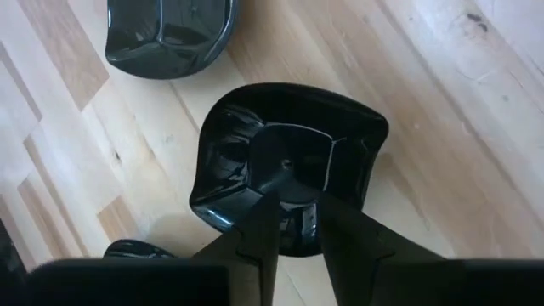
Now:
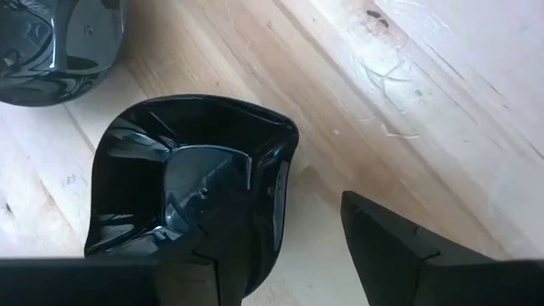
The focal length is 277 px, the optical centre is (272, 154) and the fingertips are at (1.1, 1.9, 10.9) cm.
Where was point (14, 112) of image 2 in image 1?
[123, 79]
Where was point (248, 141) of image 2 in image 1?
[336, 127]
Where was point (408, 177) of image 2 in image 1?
[477, 173]
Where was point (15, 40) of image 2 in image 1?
[148, 15]
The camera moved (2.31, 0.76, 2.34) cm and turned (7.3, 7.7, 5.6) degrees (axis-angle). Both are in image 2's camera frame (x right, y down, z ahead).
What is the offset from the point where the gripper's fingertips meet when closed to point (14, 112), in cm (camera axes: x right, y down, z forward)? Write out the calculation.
Match in image 1: (123, 79)
Lens distortion: small
Without the rotation = (123, 79) rotated by (-7.3, -7.7, -5.6) degrees = (70, 128)
Parallax in x = 70 − 14 = 56 px
Pixels from centre = 70 − 272 = -202 px
Depth = (focal length × move right − pixels from centre × move ahead) / parallax = (277 × 2.31 − (-202) × 2.34) / 56 = (639.87 − (-472.68)) / 56 = 1112.55 / 56 = 19.9 cm
Right of the camera ≈ -18.8 cm
Down from the camera ≈ -3.0 cm
From the fingertips = (right, down, depth) − fingertips = (-18.8, -3.0, 19.9) − (1.1, 1.9, 10.9) = (-19.9, -4.9, 9.0) cm
Is that point where the fingertips would close? no
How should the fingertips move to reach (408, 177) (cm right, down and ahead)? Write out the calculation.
Match in image 1: (477, 173)
Lens distortion: small, but the shift is too small to rely on once the turn is undone
Depth by eye ≈ 10.9 cm
Right of the camera = (x − centre x) × depth / focal length = (408 − 272) × 10.9 / 277 = 5.4 cm
Down from the camera = (y − centre y) × depth / focal length = (177 − 154) × 10.9 / 277 = 0.9 cm
From the fingertips = (right, down, depth) − fingertips = (5.4, 0.9, 10.9) − (1.1, 1.9, 10.9) = (4.3, -1.0, 0.0) cm
Is that point where the fingertips would close? maybe
